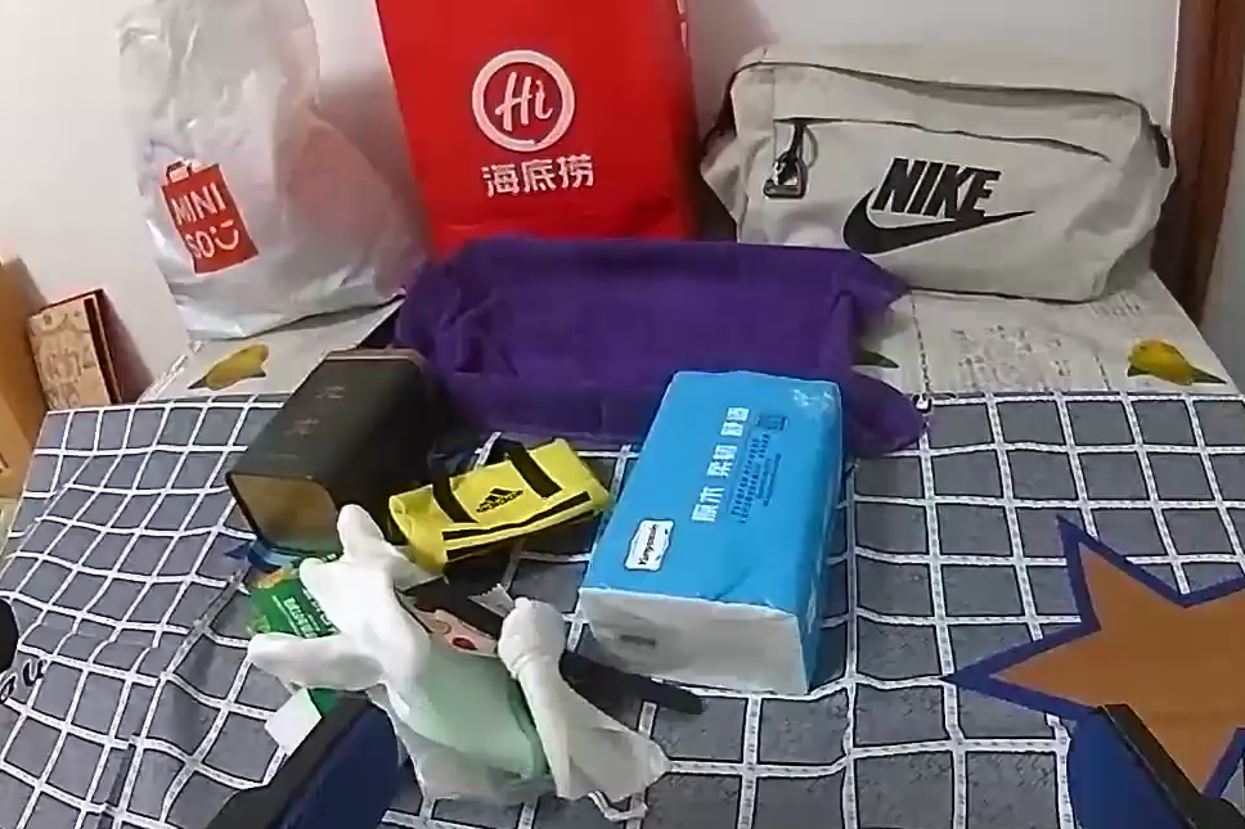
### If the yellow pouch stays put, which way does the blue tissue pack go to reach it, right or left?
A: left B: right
A

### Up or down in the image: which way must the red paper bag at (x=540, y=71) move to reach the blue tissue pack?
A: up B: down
B

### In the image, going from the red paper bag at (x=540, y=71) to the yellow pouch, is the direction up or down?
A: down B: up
A

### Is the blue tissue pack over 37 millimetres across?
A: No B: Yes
B

